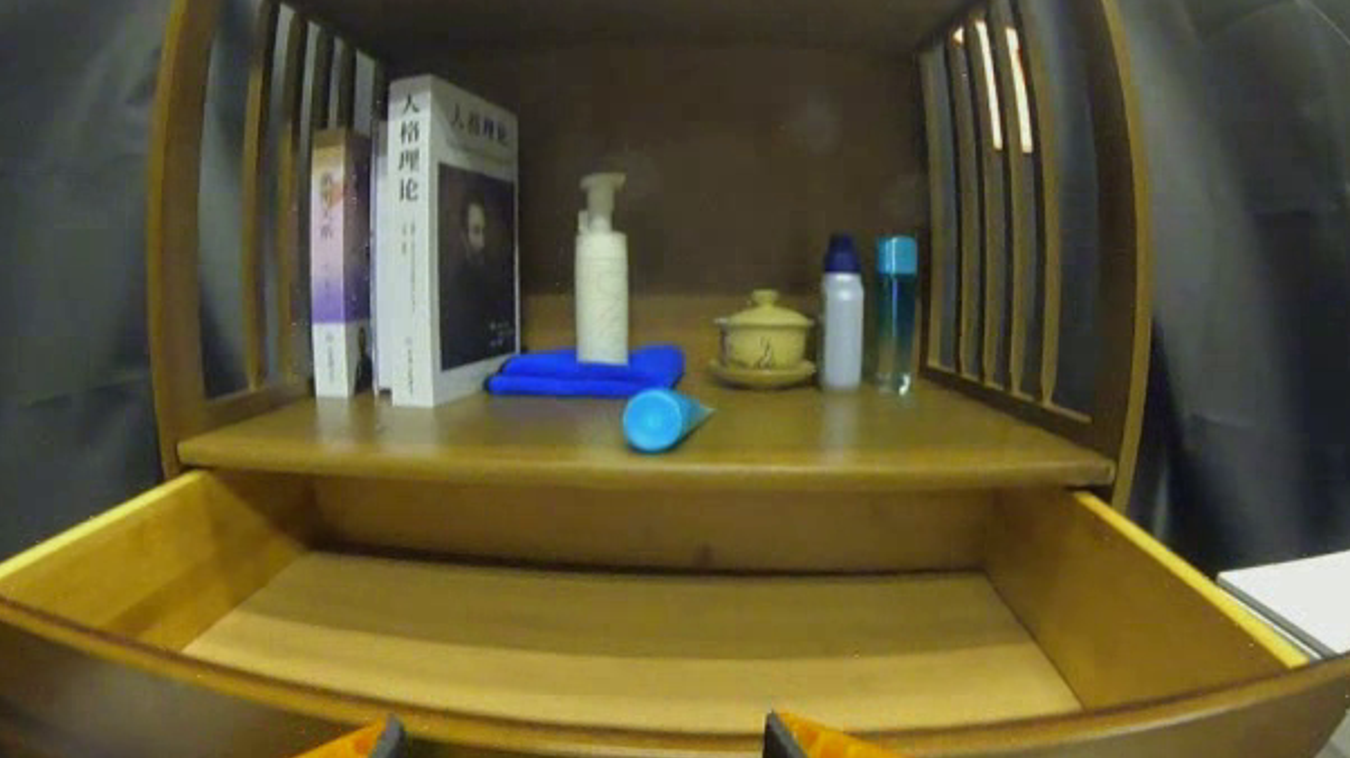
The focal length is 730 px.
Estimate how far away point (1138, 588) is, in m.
0.260
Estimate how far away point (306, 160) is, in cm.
51.1
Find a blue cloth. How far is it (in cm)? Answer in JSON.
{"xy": [541, 371], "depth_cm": 54.9}
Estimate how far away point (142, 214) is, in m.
0.898
